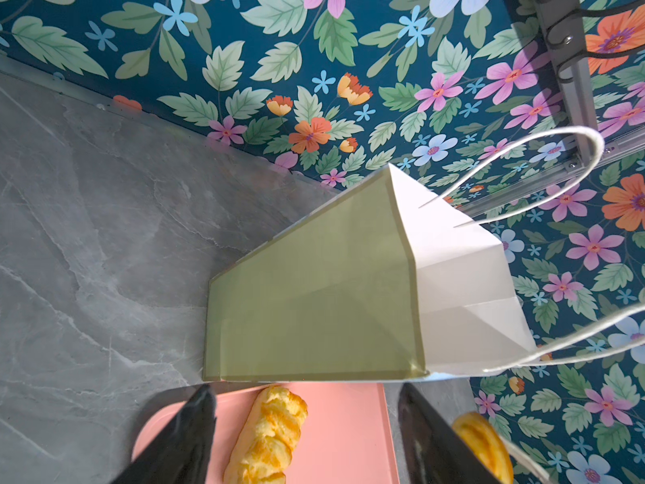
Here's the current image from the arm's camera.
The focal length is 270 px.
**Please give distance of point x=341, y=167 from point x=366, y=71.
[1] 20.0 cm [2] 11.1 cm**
1

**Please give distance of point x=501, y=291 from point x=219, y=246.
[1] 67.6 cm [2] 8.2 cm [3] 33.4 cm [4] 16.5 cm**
3

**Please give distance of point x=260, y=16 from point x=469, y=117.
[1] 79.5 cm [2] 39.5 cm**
2

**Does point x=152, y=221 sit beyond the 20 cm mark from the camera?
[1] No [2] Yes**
2

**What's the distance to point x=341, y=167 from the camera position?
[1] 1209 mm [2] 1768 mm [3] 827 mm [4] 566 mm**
4

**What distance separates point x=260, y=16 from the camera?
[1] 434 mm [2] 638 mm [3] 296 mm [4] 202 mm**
3

